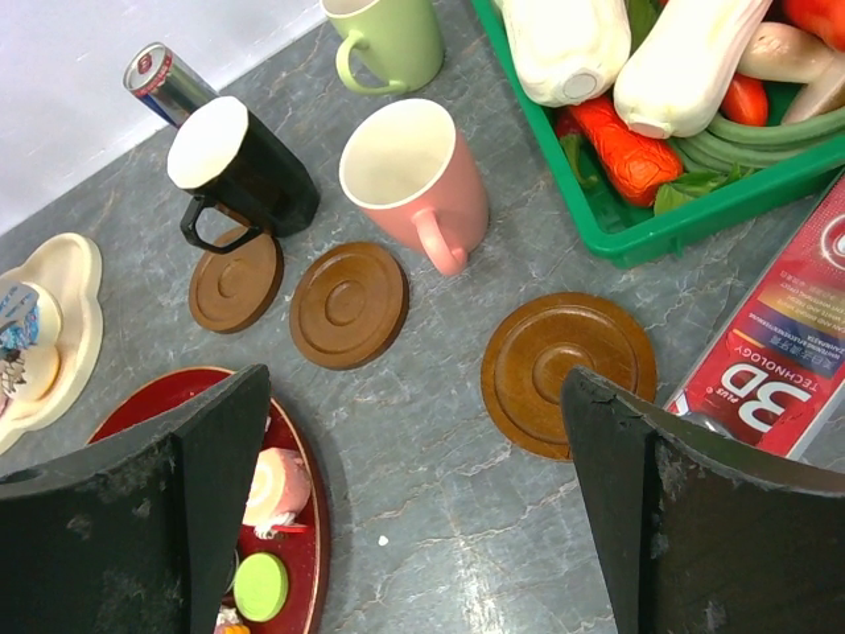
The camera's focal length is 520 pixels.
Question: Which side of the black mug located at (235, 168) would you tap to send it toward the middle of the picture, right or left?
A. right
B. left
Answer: B.

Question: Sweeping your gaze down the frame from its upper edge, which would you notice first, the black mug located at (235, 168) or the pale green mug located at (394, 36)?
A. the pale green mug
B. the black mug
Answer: A.

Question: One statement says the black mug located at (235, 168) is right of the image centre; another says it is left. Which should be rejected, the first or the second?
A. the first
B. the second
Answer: A.

